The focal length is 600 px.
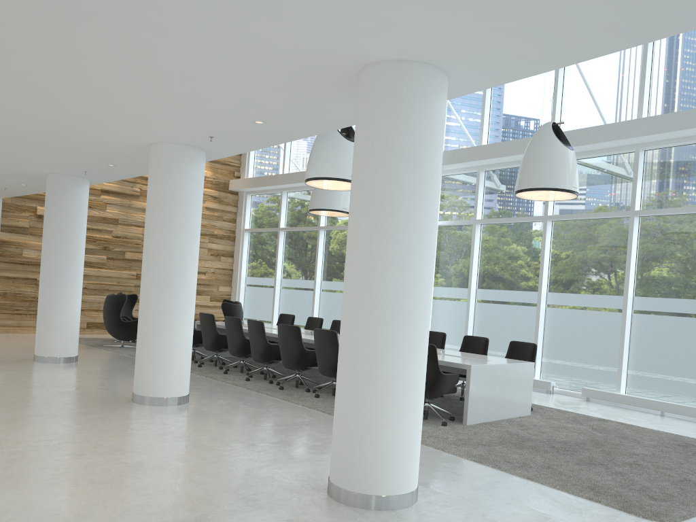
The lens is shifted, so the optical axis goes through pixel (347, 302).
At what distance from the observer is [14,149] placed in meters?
8.18

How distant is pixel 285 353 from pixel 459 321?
4907mm

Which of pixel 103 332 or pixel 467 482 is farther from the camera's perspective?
pixel 103 332

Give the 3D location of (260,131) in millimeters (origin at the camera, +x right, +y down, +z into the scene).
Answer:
(-910, -1784, 6278)

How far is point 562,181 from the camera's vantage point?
321 inches

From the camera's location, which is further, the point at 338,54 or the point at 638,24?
the point at 338,54

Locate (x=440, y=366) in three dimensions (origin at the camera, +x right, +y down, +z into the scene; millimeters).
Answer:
(1292, 890, 8394)

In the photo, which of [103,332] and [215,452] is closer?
[215,452]

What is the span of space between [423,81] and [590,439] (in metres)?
4.78

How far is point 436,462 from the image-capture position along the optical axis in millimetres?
5515

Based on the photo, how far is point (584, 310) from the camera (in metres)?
10.6

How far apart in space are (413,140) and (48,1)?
242 cm

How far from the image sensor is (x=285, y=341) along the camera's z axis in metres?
8.91

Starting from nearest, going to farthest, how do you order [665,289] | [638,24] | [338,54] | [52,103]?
[638,24]
[338,54]
[52,103]
[665,289]

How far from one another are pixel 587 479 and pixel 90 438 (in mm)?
4452

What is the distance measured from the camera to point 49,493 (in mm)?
4010

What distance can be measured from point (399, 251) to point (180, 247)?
12.5 ft

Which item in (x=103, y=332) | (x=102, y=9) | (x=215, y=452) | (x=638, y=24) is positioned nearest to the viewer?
(x=638, y=24)

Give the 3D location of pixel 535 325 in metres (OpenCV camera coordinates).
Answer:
(3.47, 0.41, 11.12)

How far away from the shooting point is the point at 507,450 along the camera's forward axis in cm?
615

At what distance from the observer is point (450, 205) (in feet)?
42.4

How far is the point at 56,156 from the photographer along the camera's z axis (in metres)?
8.43

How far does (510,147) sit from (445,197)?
2.10 metres
